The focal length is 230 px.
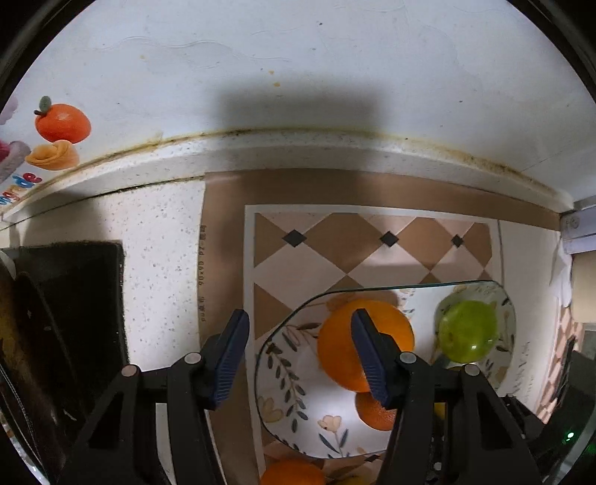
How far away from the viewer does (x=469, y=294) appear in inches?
6.54

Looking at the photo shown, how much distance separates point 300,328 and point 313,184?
4.68 inches

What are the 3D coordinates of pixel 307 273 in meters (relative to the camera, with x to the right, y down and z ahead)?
(0.008, 0.017, 0.184)

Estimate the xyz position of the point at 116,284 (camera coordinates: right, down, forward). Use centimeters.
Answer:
(-18.1, 3.2, 17.3)

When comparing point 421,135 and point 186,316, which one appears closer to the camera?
point 421,135

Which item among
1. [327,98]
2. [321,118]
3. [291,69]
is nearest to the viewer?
[291,69]

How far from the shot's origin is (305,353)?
167 millimetres

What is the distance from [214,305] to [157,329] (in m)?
0.066

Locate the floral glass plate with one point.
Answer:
(282, 373)

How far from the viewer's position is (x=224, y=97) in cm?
11.0

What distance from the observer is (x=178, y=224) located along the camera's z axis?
0.185m

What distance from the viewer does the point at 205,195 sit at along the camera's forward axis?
18.8 cm

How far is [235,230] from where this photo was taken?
7.31 inches

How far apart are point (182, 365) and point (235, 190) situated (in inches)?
6.11

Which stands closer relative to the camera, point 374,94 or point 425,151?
point 374,94

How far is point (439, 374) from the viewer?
64 mm

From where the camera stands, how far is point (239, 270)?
18.2cm

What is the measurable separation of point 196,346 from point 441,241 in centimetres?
25.0
